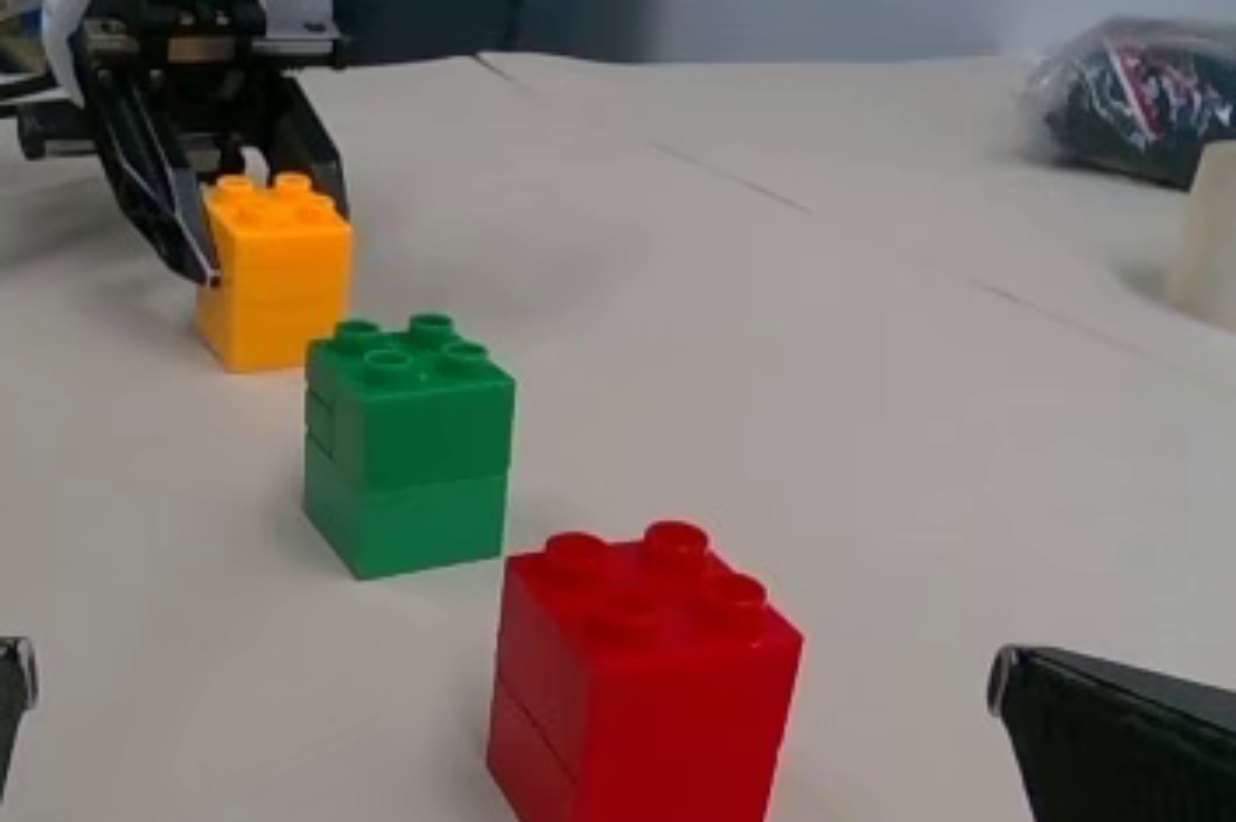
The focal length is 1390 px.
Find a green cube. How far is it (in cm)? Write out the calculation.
Pixel: (414, 404)
Opposite edges: (311, 412), (513, 393)
Size in the image = sqrt((513 - 311)**2 + (412 - 393)**2) = 203 px
True size ~ 3.9 cm
Distance from the camera = focal length * true size / size in the image = 1390 * 3.9 / 203 = 26.7 cm
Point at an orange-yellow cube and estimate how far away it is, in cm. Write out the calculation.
Pixel: (281, 236)
Opposite edges: (274, 183), (274, 369)
Size in the image = 369 - 183 = 186 px
True size ~ 4.7 cm
Distance from the camera = focal length * true size / size in the image = 1390 * 4.7 / 186 = 35.1 cm
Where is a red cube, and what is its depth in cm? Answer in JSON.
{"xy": [646, 659], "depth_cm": 17.7}
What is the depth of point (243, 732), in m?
0.22
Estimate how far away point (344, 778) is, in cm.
20.9
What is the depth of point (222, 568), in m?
0.26
